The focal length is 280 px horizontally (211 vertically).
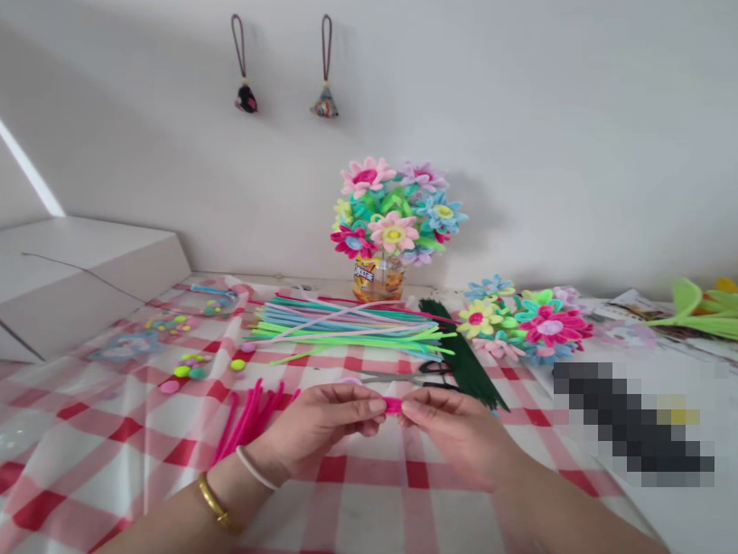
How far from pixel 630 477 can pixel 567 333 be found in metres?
0.21

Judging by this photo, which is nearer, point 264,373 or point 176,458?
point 176,458

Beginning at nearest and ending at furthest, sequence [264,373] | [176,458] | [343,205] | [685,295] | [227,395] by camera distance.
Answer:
[176,458] < [227,395] < [264,373] < [343,205] < [685,295]

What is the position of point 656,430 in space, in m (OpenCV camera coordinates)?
(0.346, 0.247, 0.327)

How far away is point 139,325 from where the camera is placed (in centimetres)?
46.0

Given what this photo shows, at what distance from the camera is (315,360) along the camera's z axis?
1.377 feet

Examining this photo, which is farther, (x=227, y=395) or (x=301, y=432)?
(x=227, y=395)

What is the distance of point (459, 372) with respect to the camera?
41.9 cm

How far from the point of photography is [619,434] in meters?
0.32

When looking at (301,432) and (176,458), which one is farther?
(176,458)

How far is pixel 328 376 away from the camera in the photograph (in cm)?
39.0

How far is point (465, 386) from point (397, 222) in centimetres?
32.7

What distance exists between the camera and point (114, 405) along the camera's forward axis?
0.31m

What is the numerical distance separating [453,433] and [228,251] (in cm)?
63.1

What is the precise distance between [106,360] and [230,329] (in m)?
0.16

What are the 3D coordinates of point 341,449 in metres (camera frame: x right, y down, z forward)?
(-0.029, 0.245, 0.281)

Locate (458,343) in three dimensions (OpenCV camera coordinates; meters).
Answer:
(0.154, 0.153, 0.480)

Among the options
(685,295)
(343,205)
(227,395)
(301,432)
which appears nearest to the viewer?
(301,432)

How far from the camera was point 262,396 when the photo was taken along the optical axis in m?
0.34

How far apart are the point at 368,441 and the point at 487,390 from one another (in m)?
0.19

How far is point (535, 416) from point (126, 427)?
1.614ft

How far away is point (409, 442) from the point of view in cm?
29.9

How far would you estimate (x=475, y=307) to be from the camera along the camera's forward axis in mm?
470
